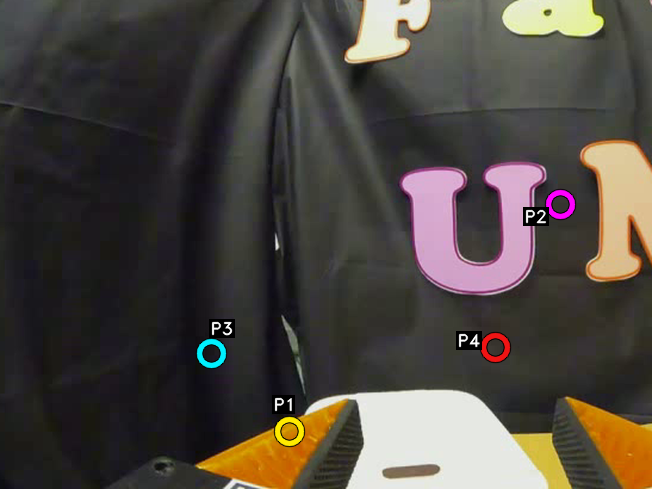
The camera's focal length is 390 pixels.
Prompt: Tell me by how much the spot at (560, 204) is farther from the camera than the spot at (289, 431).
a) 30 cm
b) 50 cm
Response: b

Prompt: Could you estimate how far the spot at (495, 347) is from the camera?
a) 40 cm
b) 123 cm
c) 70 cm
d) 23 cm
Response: c

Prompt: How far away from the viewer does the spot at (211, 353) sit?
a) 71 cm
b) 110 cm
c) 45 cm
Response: a

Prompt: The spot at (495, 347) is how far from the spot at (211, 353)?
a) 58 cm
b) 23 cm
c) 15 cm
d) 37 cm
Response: a

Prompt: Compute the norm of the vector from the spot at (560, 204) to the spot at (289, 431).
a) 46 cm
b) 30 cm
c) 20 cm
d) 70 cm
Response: d

